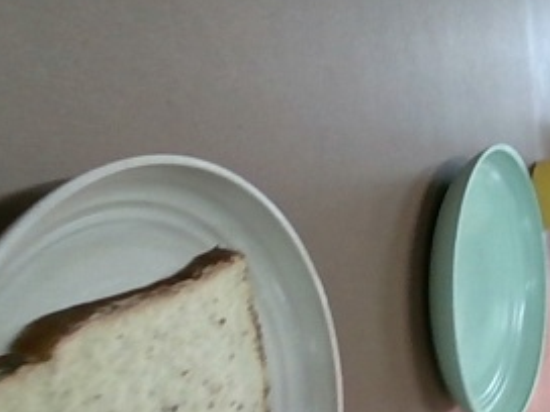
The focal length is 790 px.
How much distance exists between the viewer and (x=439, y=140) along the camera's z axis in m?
0.522

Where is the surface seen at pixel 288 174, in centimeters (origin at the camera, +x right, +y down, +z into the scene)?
(0.7, -1.4, 36.7)

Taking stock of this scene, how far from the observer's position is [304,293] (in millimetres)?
325

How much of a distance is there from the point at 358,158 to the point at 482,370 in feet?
0.714

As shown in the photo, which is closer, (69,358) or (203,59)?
(69,358)

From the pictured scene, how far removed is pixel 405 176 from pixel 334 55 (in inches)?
3.91

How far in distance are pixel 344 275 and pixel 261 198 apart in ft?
0.398

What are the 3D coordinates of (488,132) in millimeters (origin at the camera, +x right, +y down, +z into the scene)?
(165, -57, 601)

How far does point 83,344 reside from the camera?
0.781 ft

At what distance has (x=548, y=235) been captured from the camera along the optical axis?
0.735m

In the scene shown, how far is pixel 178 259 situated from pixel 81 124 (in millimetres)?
58

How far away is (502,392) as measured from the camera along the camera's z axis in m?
0.563

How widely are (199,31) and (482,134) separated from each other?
330 mm

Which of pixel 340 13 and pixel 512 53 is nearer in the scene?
pixel 340 13

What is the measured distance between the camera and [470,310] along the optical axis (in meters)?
0.540

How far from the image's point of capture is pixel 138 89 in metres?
0.290

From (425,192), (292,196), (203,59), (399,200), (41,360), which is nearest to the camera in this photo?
(41,360)

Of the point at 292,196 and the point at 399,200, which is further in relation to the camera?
the point at 399,200

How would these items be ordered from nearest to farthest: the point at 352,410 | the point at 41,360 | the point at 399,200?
the point at 41,360 → the point at 352,410 → the point at 399,200

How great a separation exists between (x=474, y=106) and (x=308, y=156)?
0.239 m

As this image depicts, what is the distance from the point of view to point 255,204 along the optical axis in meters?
0.298

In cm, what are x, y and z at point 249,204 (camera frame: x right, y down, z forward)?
(-0.9, 0.0, 29.7)

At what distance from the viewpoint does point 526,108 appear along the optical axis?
0.693 meters
